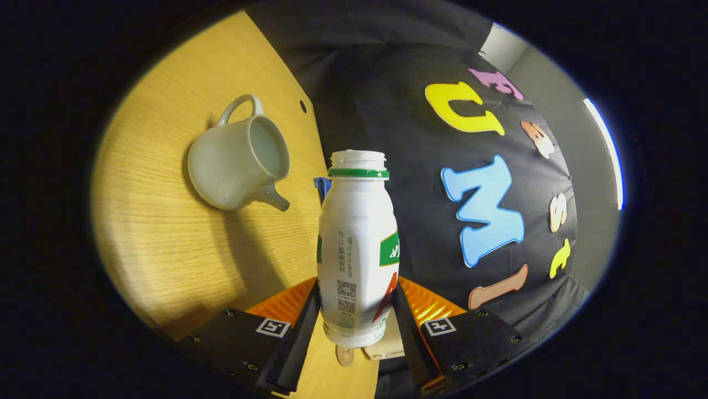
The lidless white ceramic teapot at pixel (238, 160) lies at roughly 10 centimeters from the camera.
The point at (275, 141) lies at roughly 14 centimeters from the camera.
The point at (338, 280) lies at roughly 10 centimeters from the camera.
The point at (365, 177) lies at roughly 9 centimeters from the camera.
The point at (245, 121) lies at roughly 9 centimeters from the camera.
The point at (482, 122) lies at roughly 49 centimeters from the camera.
